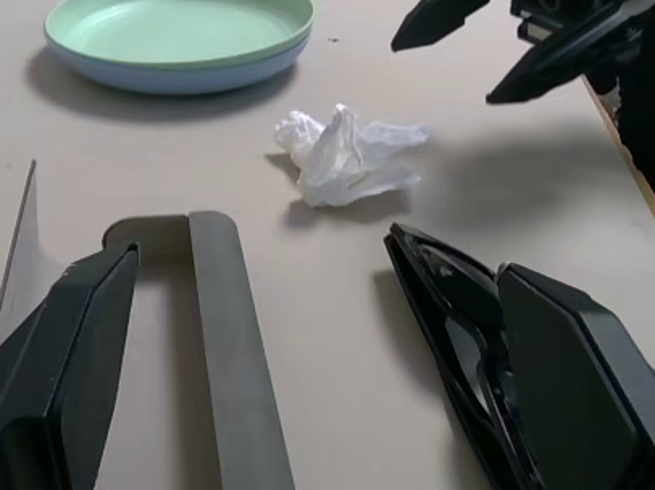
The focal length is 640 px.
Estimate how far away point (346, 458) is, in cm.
21.4
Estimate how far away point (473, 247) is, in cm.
30.6
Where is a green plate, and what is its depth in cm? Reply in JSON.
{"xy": [178, 18], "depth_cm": 50.9}
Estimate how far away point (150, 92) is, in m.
0.407
